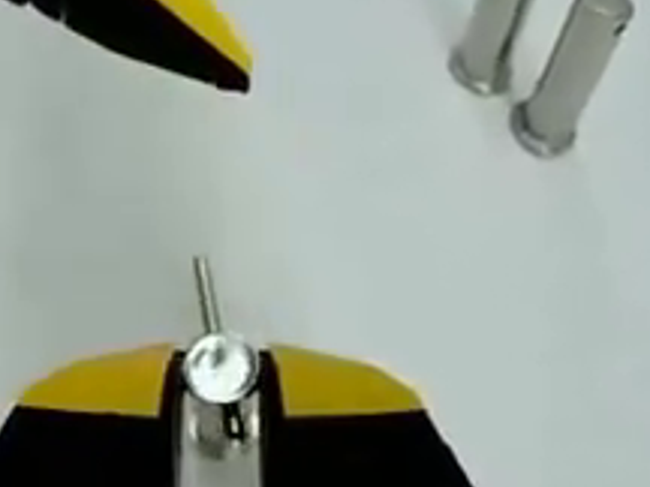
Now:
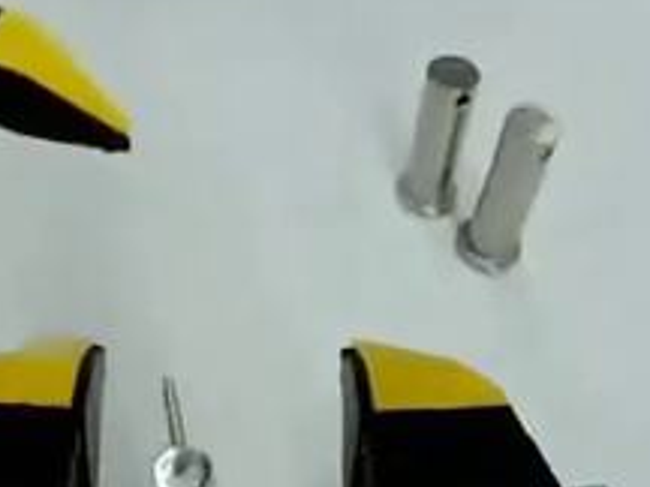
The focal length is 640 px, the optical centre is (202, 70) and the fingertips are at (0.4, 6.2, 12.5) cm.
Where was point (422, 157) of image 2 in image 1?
[482, 28]
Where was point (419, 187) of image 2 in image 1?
[475, 62]
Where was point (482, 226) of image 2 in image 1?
[542, 106]
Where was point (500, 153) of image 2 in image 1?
[569, 27]
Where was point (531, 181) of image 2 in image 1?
[601, 58]
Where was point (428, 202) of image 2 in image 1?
[483, 79]
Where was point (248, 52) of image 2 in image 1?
out of view
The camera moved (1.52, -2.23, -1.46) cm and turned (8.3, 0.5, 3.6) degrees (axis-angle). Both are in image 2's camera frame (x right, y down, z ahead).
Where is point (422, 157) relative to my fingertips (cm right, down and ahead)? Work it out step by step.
Match in image 1: (482, 28)
Lens distortion: too large to triangulate
Depth ≈ 22.5 cm
Right of the camera ≈ 8.1 cm
Down from the camera ≈ 3.2 cm
From the fingertips = (right, down, depth) - fingertips = (8.1, 3.2, 22.5) - (0.4, 6.2, 12.5) = (7.7, -3.0, 10.0) cm
Would closing now pinch that exact spot? no
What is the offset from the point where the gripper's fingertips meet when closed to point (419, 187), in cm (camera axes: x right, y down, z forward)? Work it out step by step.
Match in image 1: (475, 62)
Lens distortion: too large to triangulate
Depth ≈ 23.2 cm
Right of the camera ≈ 8.3 cm
Down from the camera ≈ 4.5 cm
From the fingertips = (right, down, depth) - fingertips = (8.3, 4.5, 23.2) - (0.4, 6.2, 12.5) = (7.9, -1.7, 10.7) cm
Would closing now pinch that exact spot? no
